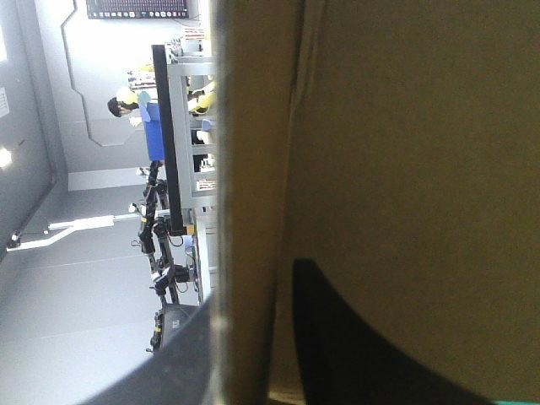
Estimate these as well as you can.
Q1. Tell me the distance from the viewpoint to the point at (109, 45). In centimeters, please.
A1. Approximately 497.4 centimeters.

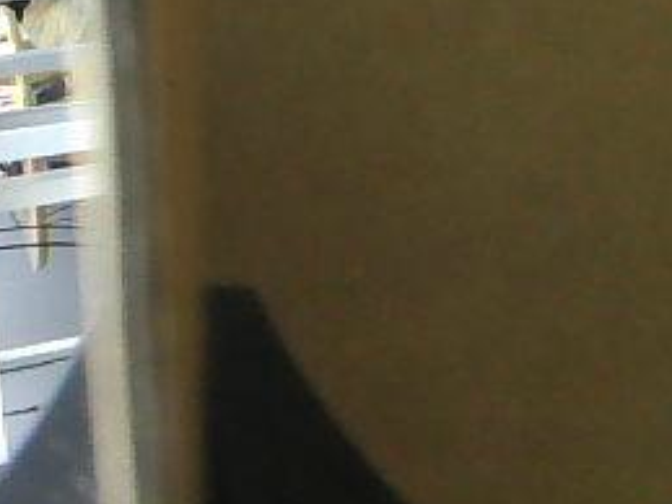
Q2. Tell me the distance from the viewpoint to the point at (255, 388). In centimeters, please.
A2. Approximately 9.8 centimeters.

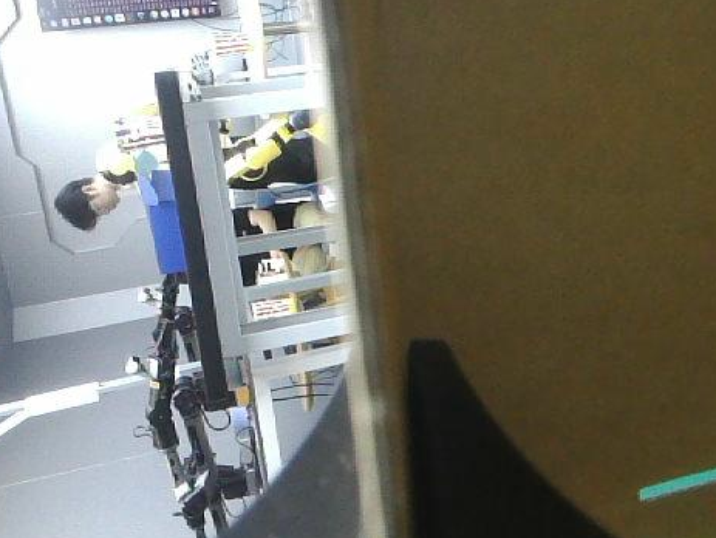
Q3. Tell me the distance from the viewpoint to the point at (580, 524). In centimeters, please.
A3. Approximately 7.3 centimeters.

